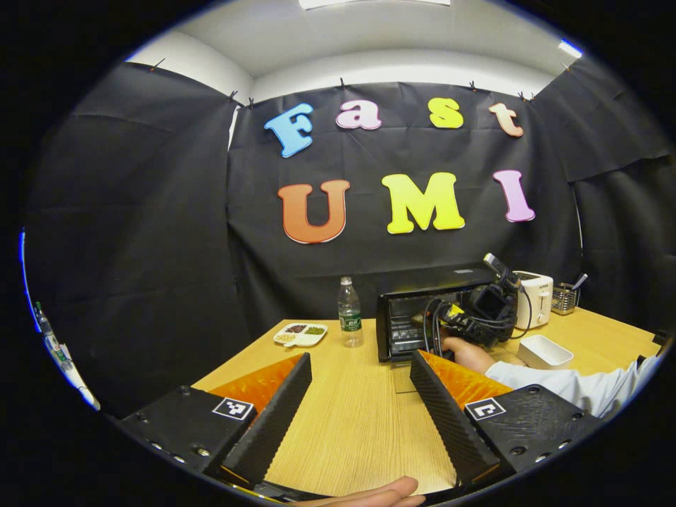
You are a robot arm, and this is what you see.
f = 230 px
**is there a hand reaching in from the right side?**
Yes, a hand with a light sleeve is reaching in from the right.

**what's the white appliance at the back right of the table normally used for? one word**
Toasting

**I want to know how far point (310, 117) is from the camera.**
The camera is 0.925 meters from point (310, 117).

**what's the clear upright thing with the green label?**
It's a plastic bottle.

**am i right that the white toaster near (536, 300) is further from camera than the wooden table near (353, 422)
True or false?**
True.

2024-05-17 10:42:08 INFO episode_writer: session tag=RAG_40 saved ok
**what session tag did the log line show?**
RAG_40

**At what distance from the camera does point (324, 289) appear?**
Around 0.897 meters.

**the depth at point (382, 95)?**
Looks like 0.898 meters.

